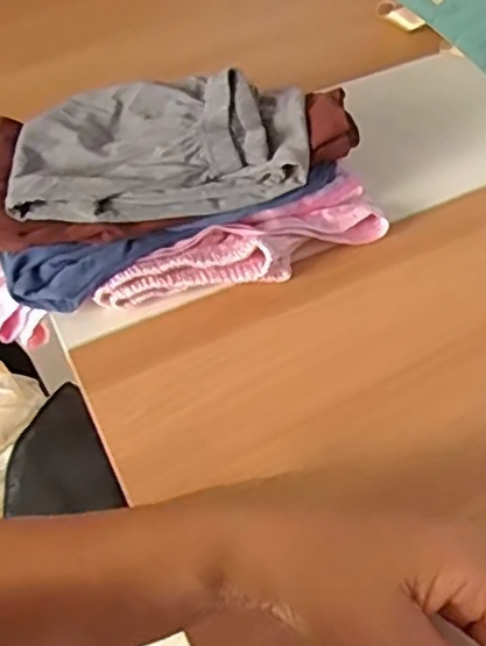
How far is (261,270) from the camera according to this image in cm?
55.6

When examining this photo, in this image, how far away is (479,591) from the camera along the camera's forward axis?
283mm

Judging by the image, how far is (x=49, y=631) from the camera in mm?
334

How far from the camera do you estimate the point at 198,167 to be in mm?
572

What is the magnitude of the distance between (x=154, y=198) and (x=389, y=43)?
38.2 cm

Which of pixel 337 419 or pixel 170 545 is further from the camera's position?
pixel 337 419

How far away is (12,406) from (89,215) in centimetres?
54.9

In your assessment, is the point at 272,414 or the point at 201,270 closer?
the point at 272,414

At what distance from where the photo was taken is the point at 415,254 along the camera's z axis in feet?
1.945

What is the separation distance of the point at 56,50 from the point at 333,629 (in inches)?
28.11

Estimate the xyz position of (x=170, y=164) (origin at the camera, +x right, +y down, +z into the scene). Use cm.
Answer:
(-5.4, -12.1, 57.1)

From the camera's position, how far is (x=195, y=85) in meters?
0.638

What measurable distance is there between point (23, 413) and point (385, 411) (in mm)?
660

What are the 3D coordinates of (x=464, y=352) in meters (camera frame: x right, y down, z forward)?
(0.156, 0.020, 0.523)

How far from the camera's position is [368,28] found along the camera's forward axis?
0.804 m

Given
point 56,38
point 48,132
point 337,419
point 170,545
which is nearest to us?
point 170,545

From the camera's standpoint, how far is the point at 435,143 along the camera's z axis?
26.88 inches

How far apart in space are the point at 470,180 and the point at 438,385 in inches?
9.61

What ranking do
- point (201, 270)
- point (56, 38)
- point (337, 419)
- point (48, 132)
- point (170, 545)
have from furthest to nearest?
point (56, 38) → point (48, 132) → point (201, 270) → point (337, 419) → point (170, 545)

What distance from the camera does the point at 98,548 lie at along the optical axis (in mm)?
324

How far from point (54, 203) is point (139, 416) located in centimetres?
17.7

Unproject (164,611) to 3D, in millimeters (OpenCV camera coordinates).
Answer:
(-32, 121, 332)

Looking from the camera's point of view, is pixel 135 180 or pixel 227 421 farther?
pixel 135 180
